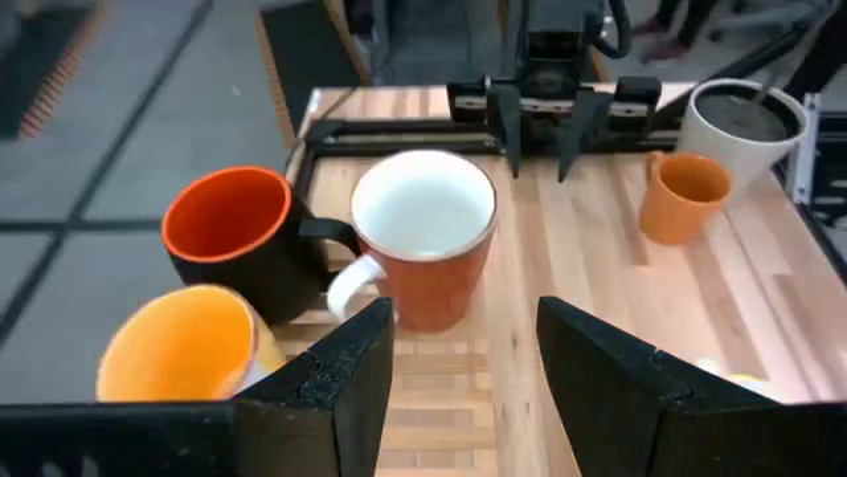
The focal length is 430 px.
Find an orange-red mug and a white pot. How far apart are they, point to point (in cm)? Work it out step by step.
Orange-red mug: pixel (690, 183), depth ≈ 57.7 cm
White pot: pixel (748, 157), depth ≈ 55.4 cm
Difference across the image ≈ 7.0 cm
Depth difference = 57.7 - 55.4 = 2.3 cm
Total distance = √(difference across the image² + depth difference²) = √(7.0² + 2.3²) = 7.4 cm
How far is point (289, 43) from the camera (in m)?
1.172
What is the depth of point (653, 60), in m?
1.939
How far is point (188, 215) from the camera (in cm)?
30.1
